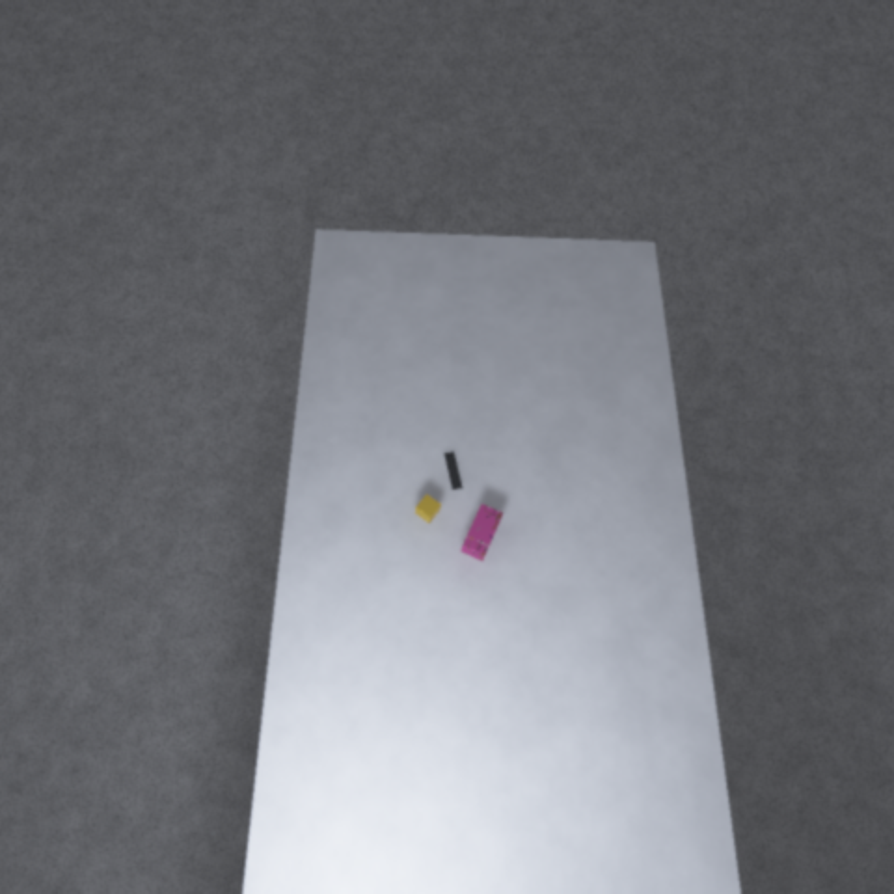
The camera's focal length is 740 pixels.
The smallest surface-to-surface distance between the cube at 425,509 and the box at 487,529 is 6 centimeters.
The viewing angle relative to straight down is 25 degrees.
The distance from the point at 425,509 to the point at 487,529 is 10 centimeters.
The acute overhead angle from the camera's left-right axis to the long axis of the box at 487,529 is 66 degrees.
